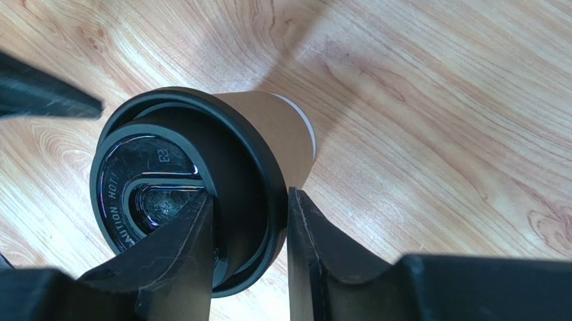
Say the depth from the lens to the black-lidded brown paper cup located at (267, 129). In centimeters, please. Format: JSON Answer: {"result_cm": 15.7}
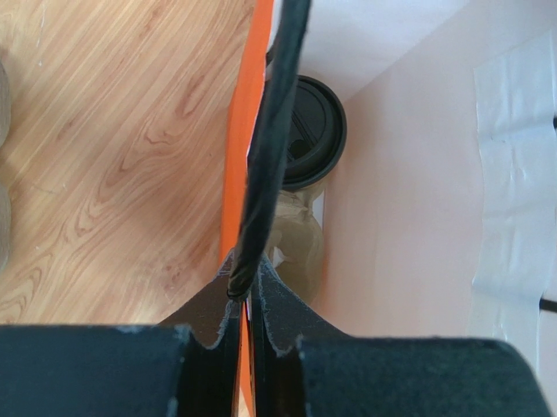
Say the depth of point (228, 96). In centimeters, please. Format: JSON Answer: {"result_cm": 39.3}
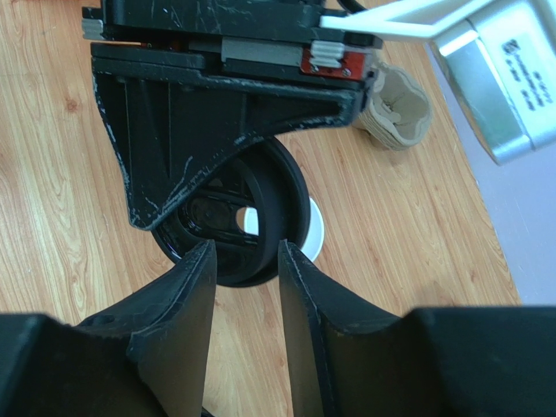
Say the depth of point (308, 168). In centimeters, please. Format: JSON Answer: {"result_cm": 51.2}
